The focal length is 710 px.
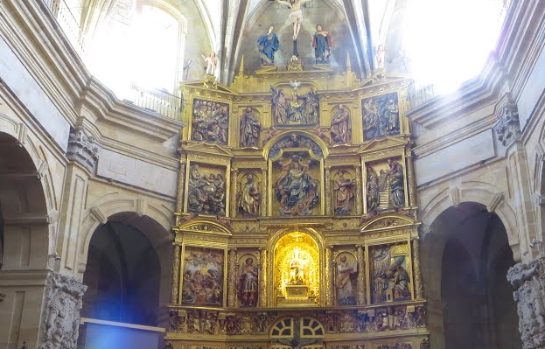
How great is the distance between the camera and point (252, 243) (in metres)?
18.4

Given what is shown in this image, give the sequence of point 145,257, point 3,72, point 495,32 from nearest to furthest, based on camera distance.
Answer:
point 3,72 < point 495,32 < point 145,257

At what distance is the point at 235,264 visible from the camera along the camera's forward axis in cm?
1829

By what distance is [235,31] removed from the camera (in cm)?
2106

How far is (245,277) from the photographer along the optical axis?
59.5 ft

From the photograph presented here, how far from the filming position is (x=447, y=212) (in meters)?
17.0

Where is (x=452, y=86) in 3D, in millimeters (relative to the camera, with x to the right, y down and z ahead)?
(4619, -2262, 18033)

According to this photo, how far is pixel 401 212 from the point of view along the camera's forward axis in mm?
17621

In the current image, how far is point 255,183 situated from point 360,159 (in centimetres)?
290

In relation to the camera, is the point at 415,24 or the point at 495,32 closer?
the point at 495,32

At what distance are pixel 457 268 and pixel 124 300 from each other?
30.4 ft

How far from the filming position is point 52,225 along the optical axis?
15015 mm

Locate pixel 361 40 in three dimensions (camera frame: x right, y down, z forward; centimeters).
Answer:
(260, -389, 2055)

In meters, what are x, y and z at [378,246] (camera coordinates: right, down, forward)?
(2.68, 1.81, 17.74)

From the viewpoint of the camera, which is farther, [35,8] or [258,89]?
[258,89]

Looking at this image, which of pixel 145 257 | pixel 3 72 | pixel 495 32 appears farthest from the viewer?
pixel 145 257

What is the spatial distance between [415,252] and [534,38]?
20.0 feet

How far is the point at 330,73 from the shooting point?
20.2 metres

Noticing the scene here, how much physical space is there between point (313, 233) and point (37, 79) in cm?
781

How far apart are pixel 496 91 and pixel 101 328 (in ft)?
34.4

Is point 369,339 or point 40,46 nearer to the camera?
point 40,46

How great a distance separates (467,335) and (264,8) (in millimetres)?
11308

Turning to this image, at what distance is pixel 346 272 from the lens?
18.0 m
